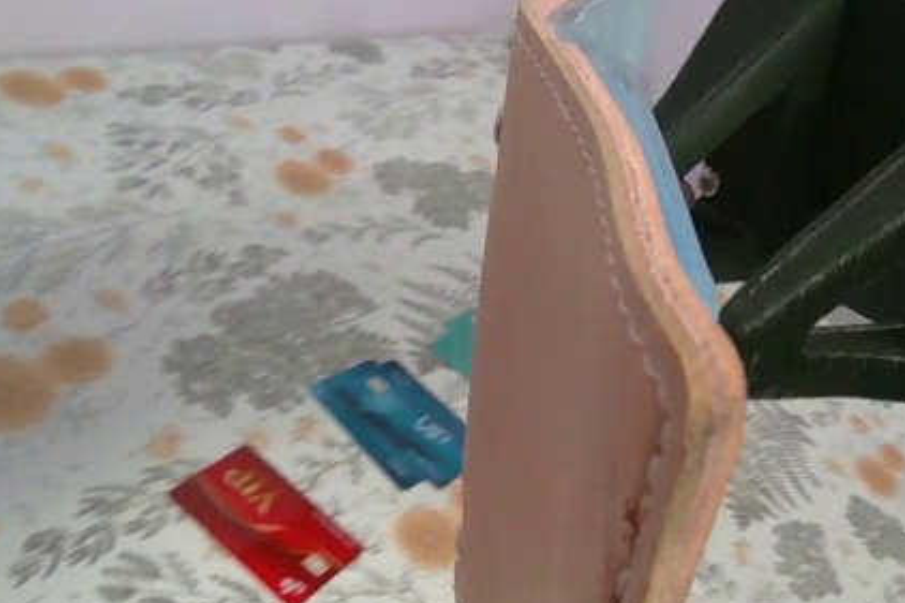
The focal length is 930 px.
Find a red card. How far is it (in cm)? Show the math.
Position in the image: (251, 509)
Endpoints: (206, 467), (328, 579)
Apparent size = √((328 - 206)² + (579 - 467)²) = 166 px
Actual size ≈ 8.4 cm
Distance = focal length × actual size / apparent size = 930 × 8.4 / 166 = 47.1 cm
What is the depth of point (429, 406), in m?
0.56
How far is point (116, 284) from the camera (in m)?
0.52
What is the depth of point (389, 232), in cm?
66.3
